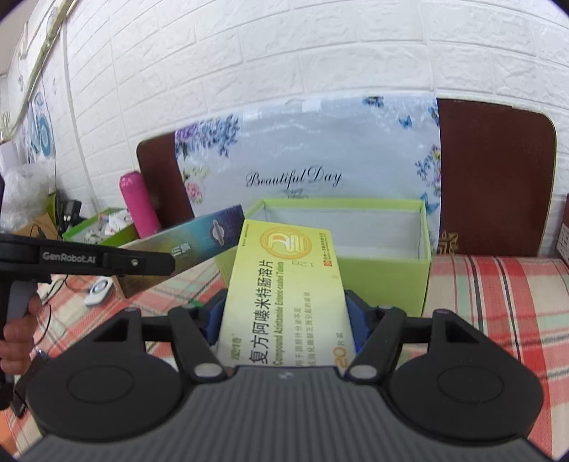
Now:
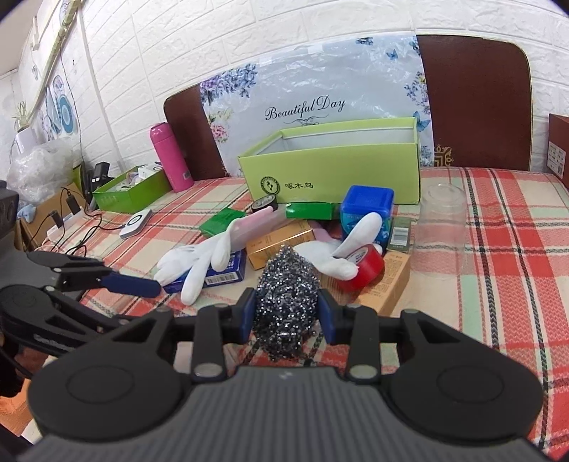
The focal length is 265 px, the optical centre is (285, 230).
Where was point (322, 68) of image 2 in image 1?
[317, 131]
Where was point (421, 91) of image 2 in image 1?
[434, 169]
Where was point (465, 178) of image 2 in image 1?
[472, 276]
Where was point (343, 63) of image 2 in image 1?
[344, 127]
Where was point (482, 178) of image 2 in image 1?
[490, 277]
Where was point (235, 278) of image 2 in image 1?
hidden
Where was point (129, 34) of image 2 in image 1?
[107, 60]
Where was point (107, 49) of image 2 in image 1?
[85, 74]
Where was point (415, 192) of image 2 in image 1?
[417, 309]
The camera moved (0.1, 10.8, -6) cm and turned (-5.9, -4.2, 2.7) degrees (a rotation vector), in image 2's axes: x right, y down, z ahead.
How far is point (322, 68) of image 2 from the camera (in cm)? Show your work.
Same point in image 1: (317, 131)
Lens distortion: too large to triangulate
Estimated depth ≈ 41.9 cm
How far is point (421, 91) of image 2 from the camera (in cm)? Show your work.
Same point in image 1: (434, 169)
Lens distortion: too large to triangulate
Estimated depth ≈ 36.7 cm
